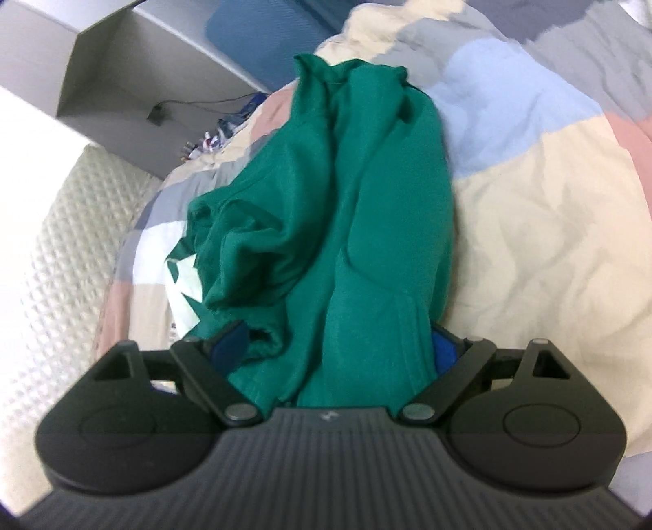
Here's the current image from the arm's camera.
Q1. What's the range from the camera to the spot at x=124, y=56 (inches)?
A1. 39.8 inches

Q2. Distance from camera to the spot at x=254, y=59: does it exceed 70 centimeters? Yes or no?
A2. Yes

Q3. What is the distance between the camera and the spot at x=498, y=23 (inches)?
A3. 10.0 inches

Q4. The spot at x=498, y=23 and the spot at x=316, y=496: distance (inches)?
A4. 17.6 inches

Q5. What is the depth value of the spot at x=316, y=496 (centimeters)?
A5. 3.7 centimeters

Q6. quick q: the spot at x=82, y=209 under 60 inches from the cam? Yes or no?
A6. Yes

